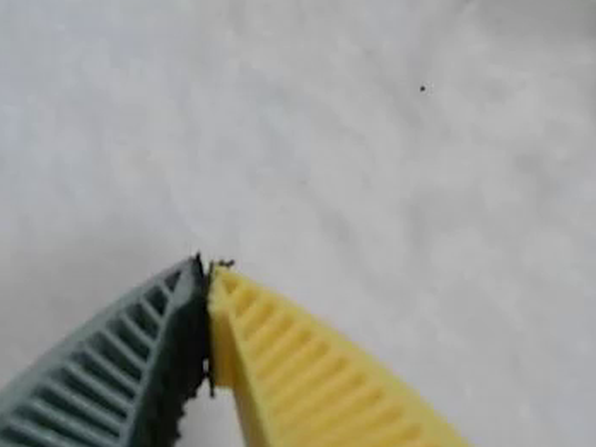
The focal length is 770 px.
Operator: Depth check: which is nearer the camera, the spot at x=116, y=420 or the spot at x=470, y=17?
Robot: the spot at x=116, y=420
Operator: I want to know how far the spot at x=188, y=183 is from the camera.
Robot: 18.9 cm
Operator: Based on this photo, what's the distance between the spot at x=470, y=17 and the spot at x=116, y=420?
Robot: 13.4 cm
